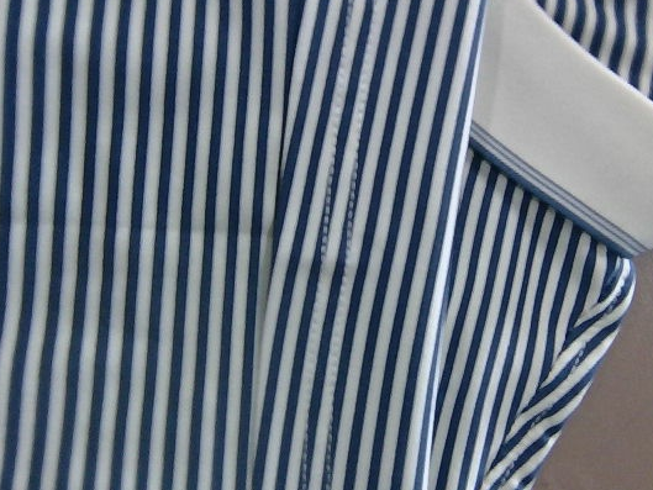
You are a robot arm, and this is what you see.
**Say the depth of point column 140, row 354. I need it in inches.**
Around 5.9 in.

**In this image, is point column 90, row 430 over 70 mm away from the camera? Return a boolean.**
True

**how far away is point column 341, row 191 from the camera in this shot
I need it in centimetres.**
Around 15.6 cm.

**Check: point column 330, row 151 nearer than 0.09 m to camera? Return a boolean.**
False

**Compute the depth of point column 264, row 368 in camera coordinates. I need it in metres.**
Around 0.153 m.

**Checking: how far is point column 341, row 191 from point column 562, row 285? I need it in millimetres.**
Around 75 mm.

